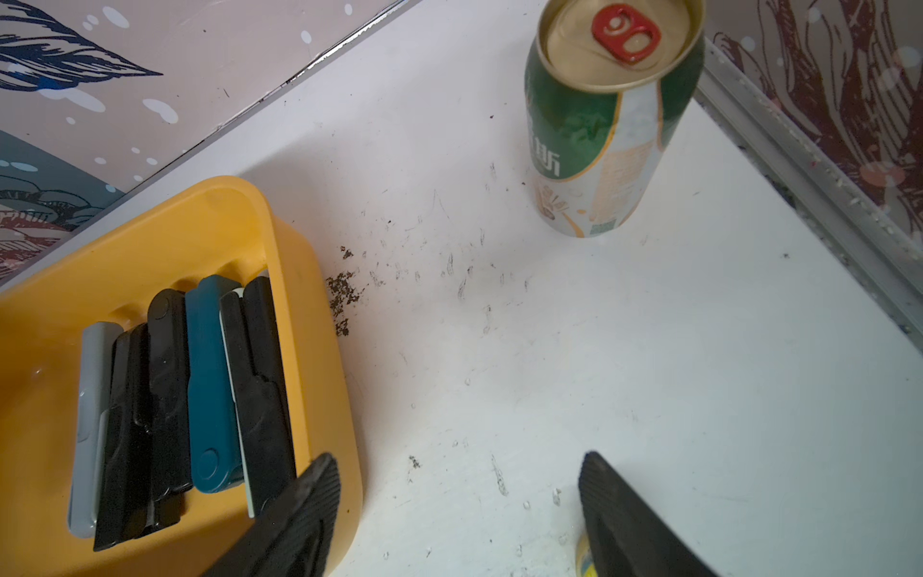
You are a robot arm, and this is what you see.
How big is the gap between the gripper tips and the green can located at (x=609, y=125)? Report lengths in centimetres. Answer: 11.9
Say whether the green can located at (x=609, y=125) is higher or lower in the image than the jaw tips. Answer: higher
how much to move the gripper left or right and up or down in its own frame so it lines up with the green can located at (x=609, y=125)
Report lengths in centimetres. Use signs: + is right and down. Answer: (5.3, -8.3)
